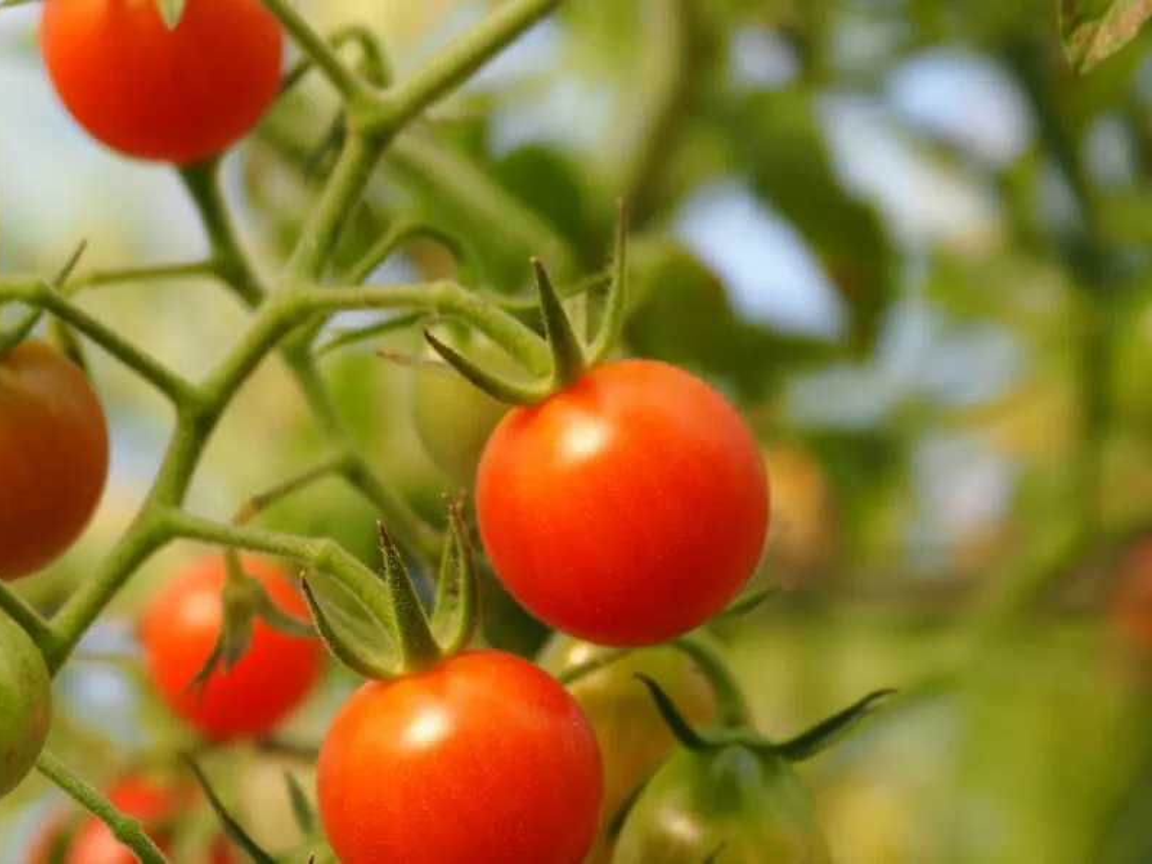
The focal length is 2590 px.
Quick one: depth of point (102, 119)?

28 centimeters

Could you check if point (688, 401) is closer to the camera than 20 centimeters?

nope

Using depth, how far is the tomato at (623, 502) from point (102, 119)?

8 centimeters

